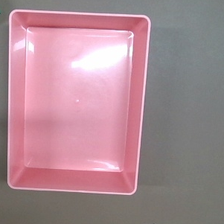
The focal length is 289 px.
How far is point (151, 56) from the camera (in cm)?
58.8
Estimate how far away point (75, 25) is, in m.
0.565
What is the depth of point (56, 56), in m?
0.591
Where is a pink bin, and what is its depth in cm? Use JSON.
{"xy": [16, 94], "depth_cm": 54.3}
